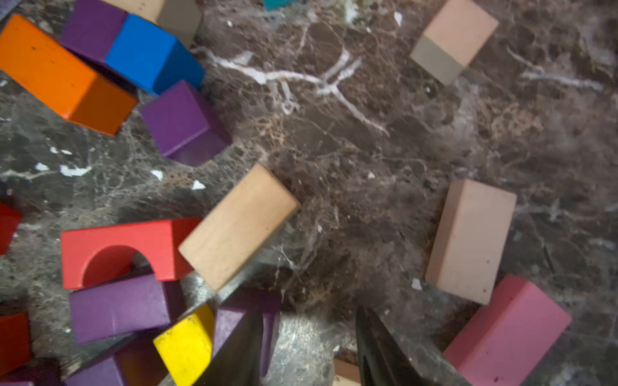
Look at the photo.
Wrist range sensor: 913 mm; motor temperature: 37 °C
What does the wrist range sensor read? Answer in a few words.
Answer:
It reads 913 mm
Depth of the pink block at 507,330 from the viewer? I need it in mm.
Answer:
Approximately 116 millimeters
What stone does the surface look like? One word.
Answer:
Marble
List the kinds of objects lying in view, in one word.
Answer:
Blocks
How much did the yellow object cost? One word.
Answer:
Unknown
